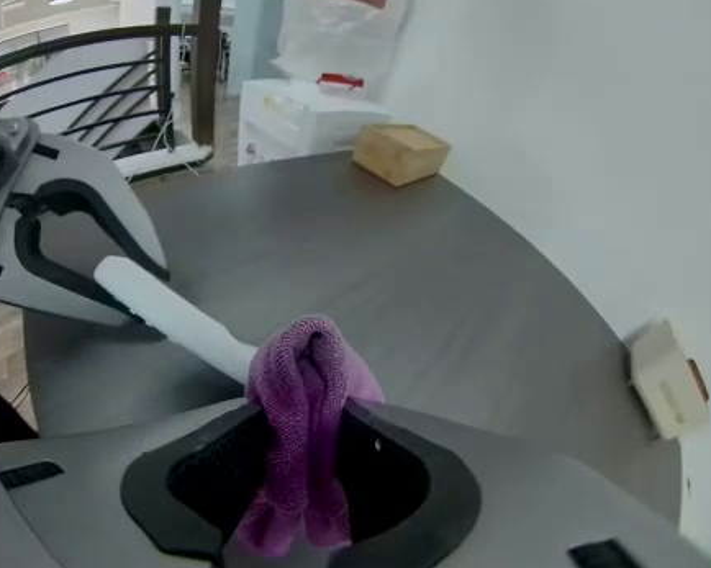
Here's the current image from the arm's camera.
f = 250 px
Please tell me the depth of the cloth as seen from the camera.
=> 9.0 cm.
